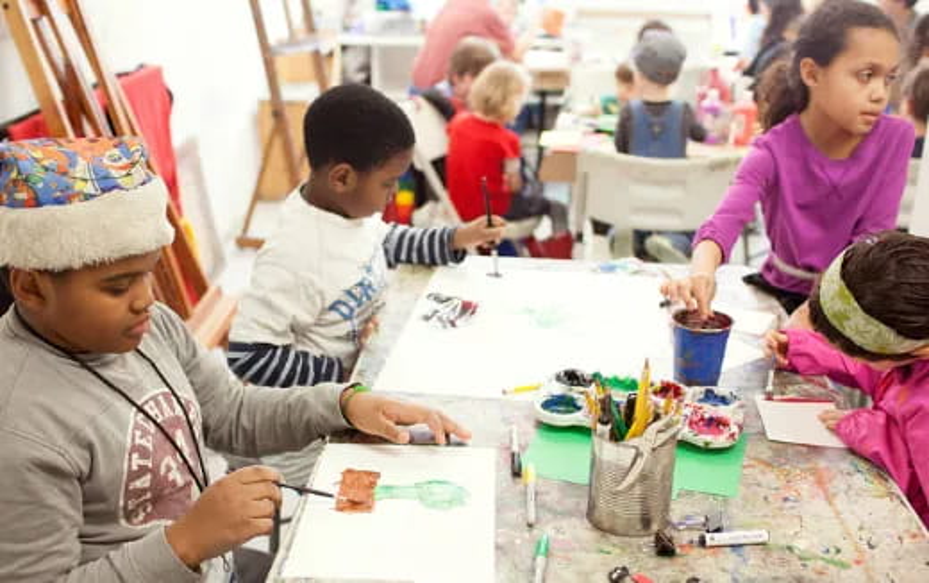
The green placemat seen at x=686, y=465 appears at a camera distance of 6.0 feet.
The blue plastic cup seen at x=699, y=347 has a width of 0.3 feet.
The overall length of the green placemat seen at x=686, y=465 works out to 1.0 feet.
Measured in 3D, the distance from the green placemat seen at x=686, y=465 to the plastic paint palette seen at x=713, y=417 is 0.4 feet.
